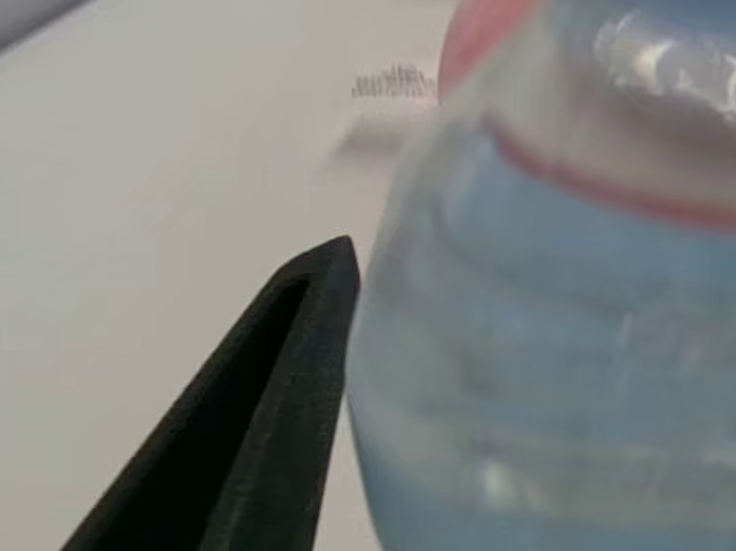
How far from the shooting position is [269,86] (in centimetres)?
36.4

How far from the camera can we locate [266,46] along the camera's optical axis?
1.270ft

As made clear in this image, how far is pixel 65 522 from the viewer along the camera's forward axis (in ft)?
0.743

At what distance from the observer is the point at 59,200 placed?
0.322m

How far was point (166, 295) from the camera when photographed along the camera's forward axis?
0.281 m

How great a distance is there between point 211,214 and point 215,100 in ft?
0.218

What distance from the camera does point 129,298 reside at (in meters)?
0.282

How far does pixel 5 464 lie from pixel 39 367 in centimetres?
3.0

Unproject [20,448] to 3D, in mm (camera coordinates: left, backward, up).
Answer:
(75, -245, -39)

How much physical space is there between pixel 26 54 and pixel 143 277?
0.146 meters

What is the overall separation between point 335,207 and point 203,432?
0.695 feet

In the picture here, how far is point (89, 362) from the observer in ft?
0.867

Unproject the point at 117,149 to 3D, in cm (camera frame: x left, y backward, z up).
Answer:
(7.5, -34.0, 3.9)

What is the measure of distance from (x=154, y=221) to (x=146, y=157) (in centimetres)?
3.5

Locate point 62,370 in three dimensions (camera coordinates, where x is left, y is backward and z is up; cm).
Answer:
(7.1, -26.4, -2.3)

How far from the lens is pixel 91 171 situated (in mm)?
332

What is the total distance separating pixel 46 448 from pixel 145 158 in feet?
0.389

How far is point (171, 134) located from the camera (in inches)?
13.55
